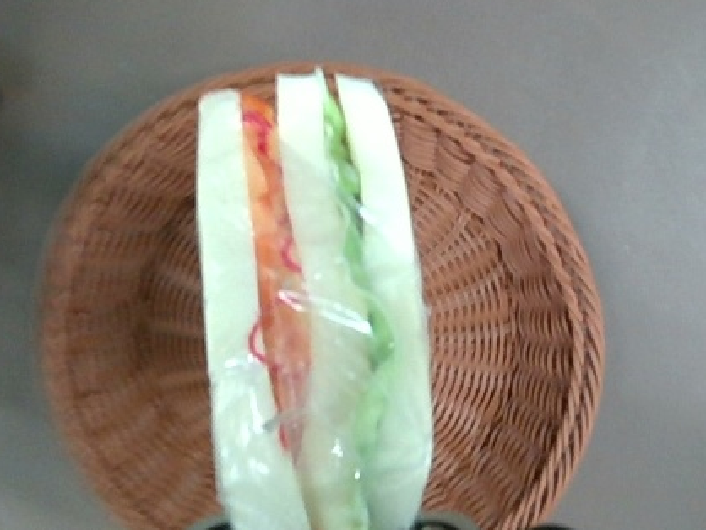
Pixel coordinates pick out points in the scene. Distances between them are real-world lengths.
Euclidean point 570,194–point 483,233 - 5.4 centimeters
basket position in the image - 504,311
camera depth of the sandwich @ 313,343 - 11.5 centimeters
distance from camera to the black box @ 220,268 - not in the image
